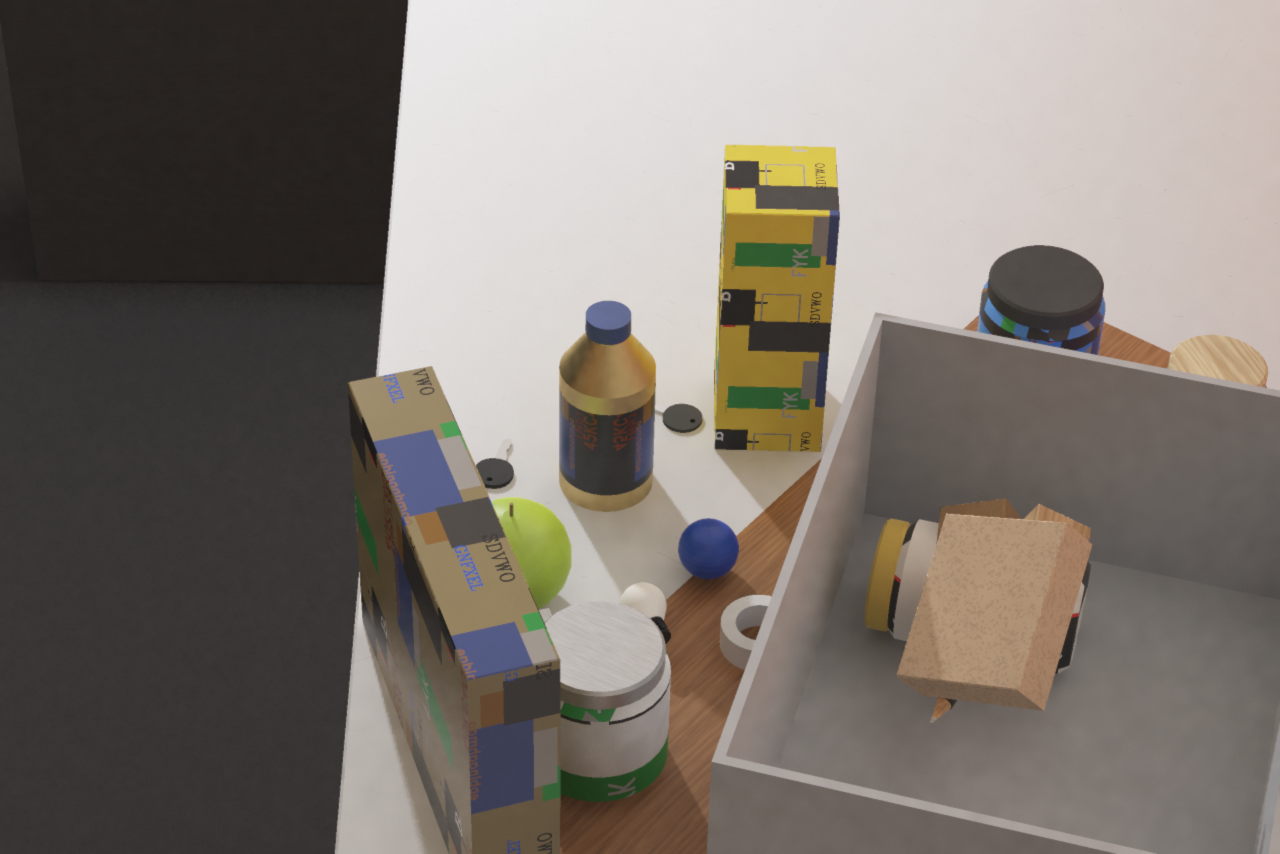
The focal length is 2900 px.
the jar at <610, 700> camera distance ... 1.69 m.
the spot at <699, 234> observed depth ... 2.18 m.
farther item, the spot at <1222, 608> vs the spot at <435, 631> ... The spot at <1222, 608>.
